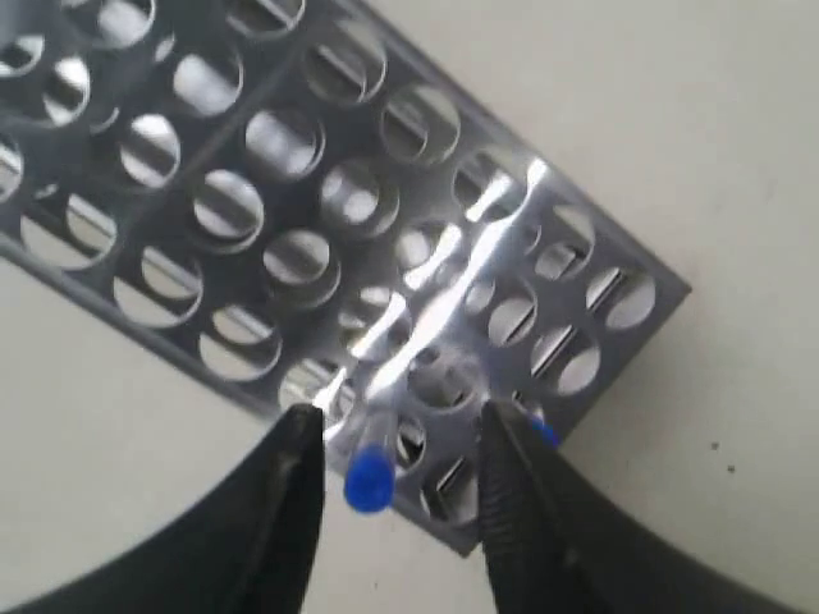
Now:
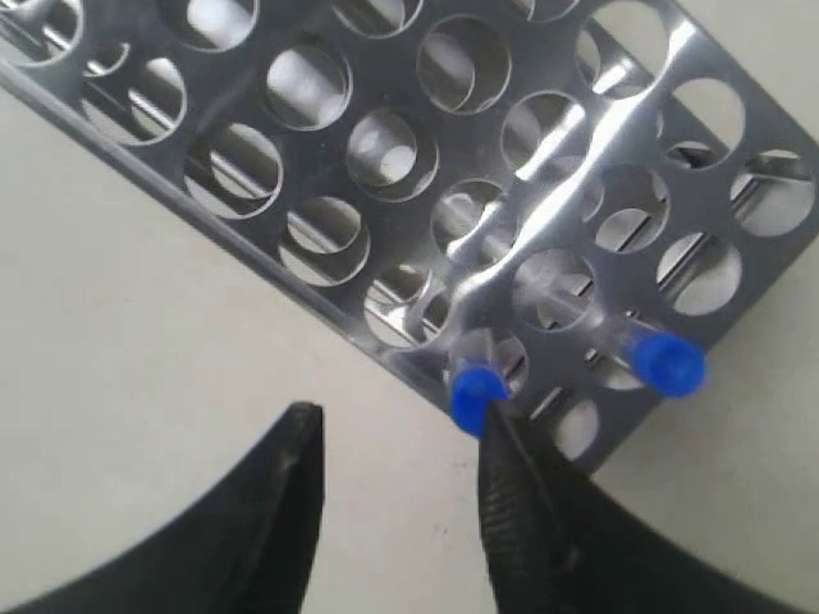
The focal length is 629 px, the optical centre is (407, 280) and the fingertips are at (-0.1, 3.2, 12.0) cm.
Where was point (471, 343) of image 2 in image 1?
[375, 423]
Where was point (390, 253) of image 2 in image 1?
[300, 352]
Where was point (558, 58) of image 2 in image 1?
[439, 193]
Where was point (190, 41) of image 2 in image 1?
[119, 182]
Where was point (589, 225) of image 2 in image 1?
[473, 324]
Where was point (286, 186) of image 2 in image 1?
[204, 299]
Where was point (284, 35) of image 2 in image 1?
[202, 175]
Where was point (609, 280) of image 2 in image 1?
[493, 368]
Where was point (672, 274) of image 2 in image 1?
[548, 361]
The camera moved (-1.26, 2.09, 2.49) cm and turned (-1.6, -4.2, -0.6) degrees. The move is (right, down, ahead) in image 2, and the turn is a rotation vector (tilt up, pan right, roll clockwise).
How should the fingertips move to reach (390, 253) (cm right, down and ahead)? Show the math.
Match in image 1: (300, 352)
Lens distortion: small
With the camera's turn undone = (300, 352) rotated by (1.6, 4.2, 0.6) degrees = (347, 333)
Parallax in y = 333 - 253 = 80 px
Pixels from centre = 333 - 280 = 53 px
Depth = (focal length * move down - pixels from centre * move ahead) / parallax = (629 * 2.09 - 53 * 2.49) / 80 = (1314.61 - 131.97) / 80 = 1182.64 / 80 = 14.8 cm
Right of the camera = (x - centre x) * depth / focal length = (390 - 407) * 14.8 / 629 = -0.4 cm
Down from the camera = (y - centre y) * depth / focal length = (253 - 280) * 14.8 / 629 = -0.6 cm
From the fingertips = (right, down, depth) - fingertips = (-0.4, -0.6, 14.8) - (-0.1, 3.2, 12.0) = (-0.3, -3.8, 2.8) cm
If I closed now, would that point be between the fingertips? no
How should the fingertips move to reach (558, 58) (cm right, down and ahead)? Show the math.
Match in image 1: (439, 193)
Lens distortion: small
With the camera's turn undone = (439, 193) rotated by (1.6, 4.2, 0.6) degrees = (487, 175)
Parallax in y = 175 - 58 = 117 px
Pixels from centre = 175 - 280 = -105 px
Depth = (focal length * move down - pixels from centre * move ahead) / parallax = (629 * 2.09 - (-105) * 2.49) / 117 = (1314.61 - (-261.45)) / 117 = 1576.06 / 117 = 13.5 cm
Right of the camera = (x - centre x) * depth / focal length = (558 - 407) * 13.5 / 629 = 3.2 cm
Down from the camera = (y - centre y) * depth / focal length = (58 - 280) * 13.5 / 629 = -4.8 cm
From the fingertips = (right, down, depth) - fingertips = (3.2, -4.8, 13.5) - (-0.1, 3.2, 12.0) = (3.3, -8.0, 1.5) cm
If I closed now, would that point be between the fingertips? no
